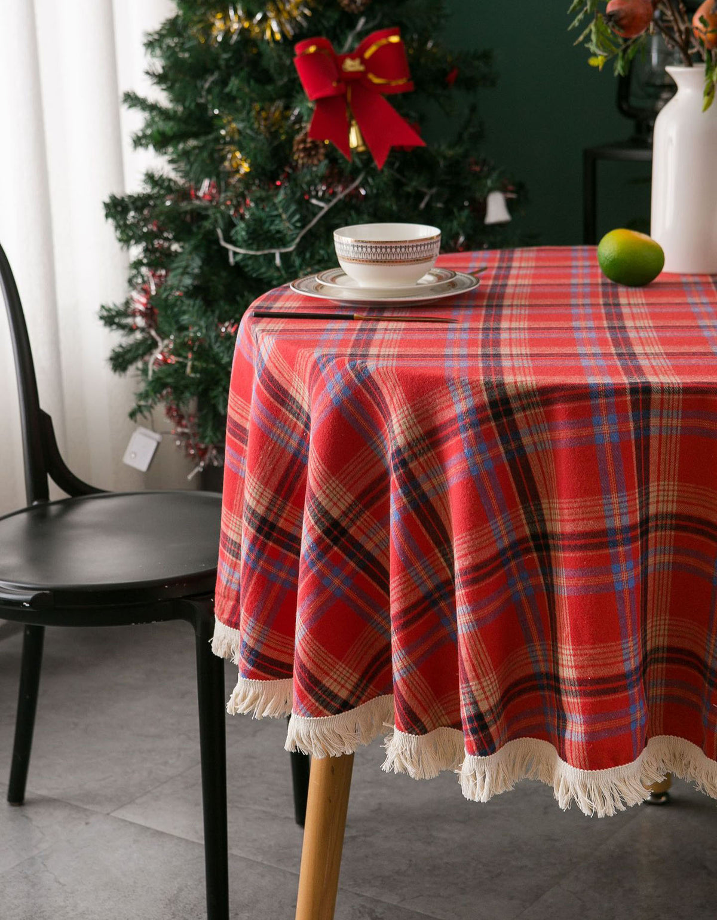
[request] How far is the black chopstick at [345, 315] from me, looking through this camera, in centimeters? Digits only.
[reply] 191.8
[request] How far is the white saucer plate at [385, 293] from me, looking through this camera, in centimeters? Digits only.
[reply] 198.0
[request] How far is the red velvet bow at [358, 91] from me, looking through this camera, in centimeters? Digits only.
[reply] 254.1
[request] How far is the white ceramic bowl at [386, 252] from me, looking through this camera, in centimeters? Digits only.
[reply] 197.6
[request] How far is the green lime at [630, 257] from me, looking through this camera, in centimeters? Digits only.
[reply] 205.7
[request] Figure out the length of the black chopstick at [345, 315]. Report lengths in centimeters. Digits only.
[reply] 22.3
